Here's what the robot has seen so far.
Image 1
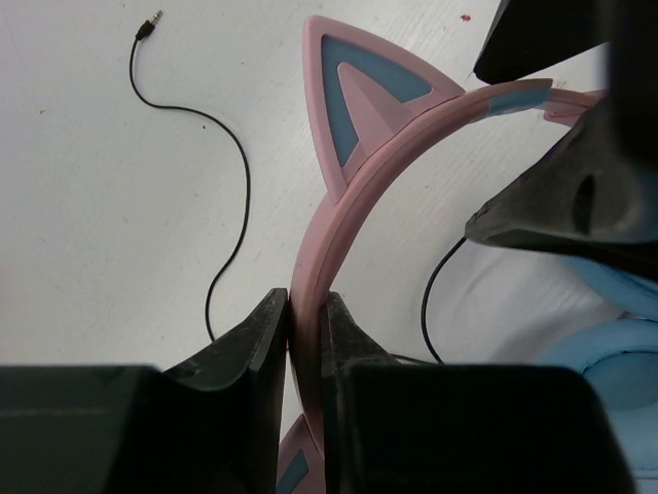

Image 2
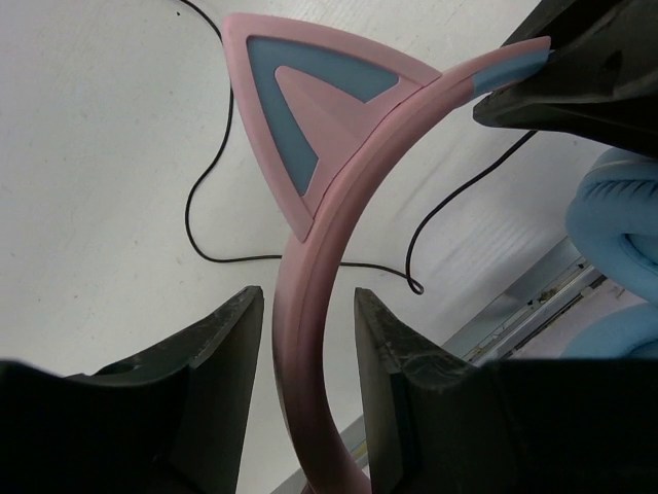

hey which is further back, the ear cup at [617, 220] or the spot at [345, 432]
spot at [345, 432]
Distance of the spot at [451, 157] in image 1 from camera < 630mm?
Yep
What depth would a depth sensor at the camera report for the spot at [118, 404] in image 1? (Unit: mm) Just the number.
35
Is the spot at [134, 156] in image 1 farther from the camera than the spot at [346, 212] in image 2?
Yep
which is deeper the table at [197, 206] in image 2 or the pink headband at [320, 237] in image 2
table
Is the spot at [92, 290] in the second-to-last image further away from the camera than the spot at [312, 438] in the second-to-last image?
Yep
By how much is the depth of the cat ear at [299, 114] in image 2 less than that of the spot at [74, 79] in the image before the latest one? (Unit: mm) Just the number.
322
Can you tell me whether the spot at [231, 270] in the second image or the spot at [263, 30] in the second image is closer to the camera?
spot at [263, 30] in the second image
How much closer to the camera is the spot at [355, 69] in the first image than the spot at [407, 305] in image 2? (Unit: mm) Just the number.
189
